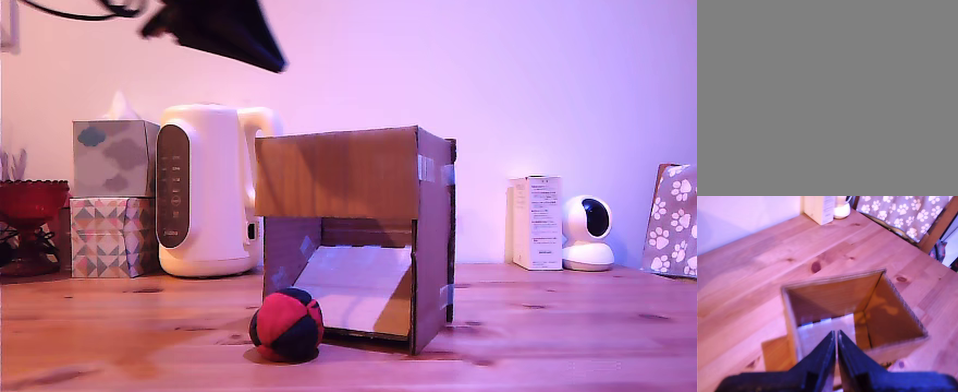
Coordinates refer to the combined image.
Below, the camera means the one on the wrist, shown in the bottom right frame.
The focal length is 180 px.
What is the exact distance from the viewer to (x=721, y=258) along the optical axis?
470mm

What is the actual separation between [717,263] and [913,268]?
20.44 inches

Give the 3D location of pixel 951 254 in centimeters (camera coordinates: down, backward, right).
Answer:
(-24.7, -111.5, 73.9)

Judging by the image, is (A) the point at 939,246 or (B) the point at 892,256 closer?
(B) the point at 892,256

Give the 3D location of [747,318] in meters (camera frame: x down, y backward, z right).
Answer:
(0.047, -0.382, -0.169)

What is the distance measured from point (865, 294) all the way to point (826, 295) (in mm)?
69

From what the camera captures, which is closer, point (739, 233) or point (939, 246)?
point (739, 233)

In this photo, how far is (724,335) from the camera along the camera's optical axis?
357mm

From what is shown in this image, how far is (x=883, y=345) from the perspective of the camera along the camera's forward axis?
30.0 cm

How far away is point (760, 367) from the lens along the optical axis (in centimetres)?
33.0

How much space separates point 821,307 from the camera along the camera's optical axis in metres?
0.289

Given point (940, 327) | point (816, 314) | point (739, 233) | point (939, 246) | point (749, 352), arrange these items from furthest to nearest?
point (939, 246) → point (739, 233) → point (940, 327) → point (749, 352) → point (816, 314)

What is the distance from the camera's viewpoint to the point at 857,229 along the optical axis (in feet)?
1.983

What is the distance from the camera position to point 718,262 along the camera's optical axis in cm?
46.1

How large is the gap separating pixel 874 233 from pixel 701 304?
514 millimetres

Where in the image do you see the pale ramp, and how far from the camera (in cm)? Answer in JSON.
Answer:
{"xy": [819, 333], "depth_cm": 32.3}

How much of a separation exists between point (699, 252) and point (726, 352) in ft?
0.948

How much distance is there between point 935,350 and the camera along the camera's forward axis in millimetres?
384
